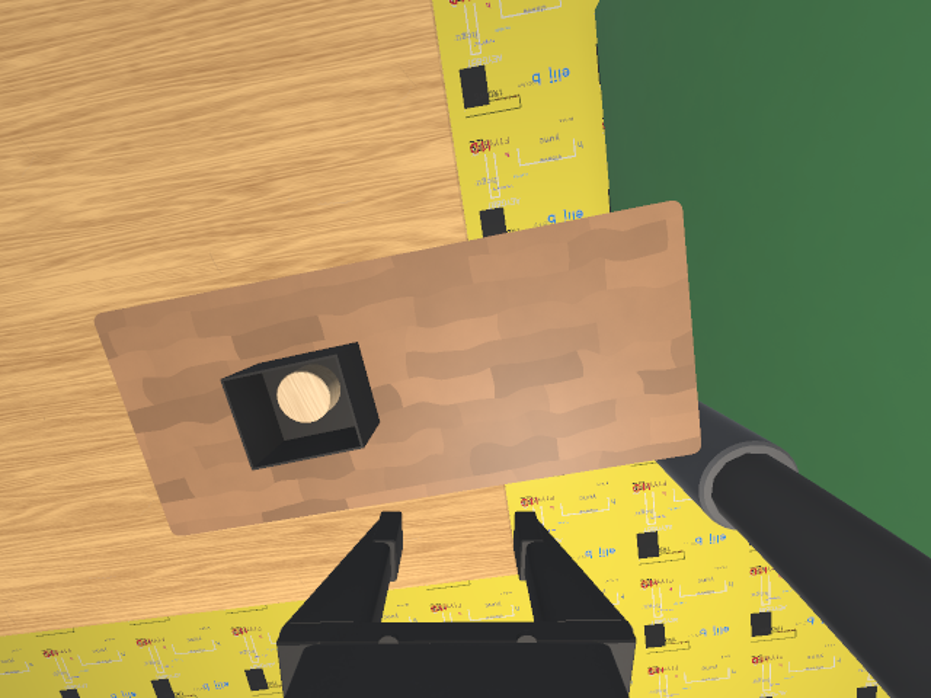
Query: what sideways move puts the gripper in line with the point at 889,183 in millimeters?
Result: right: 357
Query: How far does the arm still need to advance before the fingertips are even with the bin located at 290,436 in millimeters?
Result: 214
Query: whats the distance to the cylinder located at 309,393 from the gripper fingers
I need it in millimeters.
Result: 227
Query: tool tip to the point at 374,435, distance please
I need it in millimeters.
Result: 238
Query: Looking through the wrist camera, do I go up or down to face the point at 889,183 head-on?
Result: up
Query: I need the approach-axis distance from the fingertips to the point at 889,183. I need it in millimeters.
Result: 211
